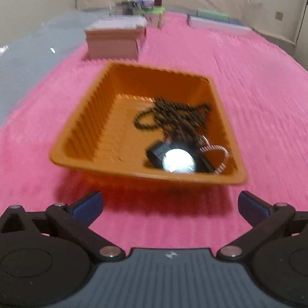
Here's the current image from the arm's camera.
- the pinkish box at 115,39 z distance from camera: 0.50 metres.
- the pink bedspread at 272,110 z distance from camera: 0.42 metres.
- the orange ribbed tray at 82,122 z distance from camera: 0.26 metres.
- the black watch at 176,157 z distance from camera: 0.25 metres.
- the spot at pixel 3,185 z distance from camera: 0.24 metres.
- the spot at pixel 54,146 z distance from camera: 0.21 metres.
